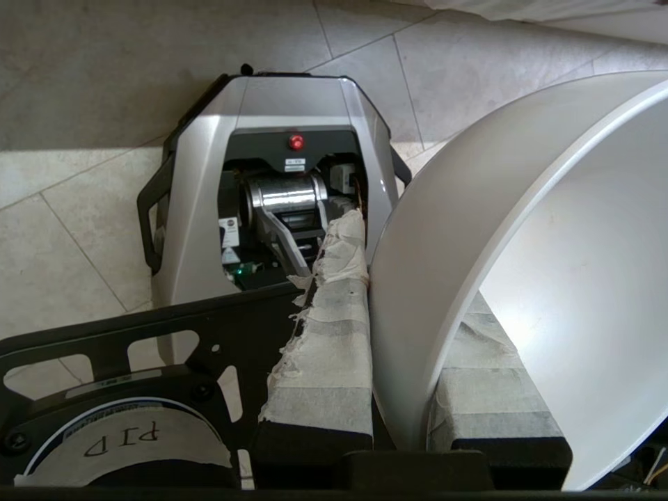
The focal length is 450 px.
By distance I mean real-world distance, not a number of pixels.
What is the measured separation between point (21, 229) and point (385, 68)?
927mm

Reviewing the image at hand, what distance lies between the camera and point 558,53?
1.412 m

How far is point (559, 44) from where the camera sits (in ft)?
4.600

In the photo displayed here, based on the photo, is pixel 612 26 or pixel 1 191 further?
pixel 612 26

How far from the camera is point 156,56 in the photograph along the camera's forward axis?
0.953 m

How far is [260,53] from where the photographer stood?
1.038 meters

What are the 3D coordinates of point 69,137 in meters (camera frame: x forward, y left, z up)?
(0.933, 0.542, 0.232)

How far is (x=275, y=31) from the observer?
1037 millimetres

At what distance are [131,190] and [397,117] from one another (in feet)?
2.311

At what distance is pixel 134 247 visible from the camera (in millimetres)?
1044

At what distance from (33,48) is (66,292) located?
0.503 m

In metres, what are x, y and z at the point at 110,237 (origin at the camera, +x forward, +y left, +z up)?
(1.022, 0.504, 0.028)

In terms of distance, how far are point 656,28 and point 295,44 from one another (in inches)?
41.75

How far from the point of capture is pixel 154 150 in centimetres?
100.0

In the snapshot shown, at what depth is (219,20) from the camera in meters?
0.983

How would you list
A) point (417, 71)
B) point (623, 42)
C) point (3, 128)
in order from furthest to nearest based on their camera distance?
point (623, 42) → point (417, 71) → point (3, 128)

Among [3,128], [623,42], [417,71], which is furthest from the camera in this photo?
[623,42]

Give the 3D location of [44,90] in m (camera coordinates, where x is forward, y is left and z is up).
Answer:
(0.891, 0.568, 0.313)

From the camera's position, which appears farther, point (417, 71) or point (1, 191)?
point (417, 71)

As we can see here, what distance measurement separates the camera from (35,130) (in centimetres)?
90.4

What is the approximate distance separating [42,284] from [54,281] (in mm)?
23

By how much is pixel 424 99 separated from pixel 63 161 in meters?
0.906
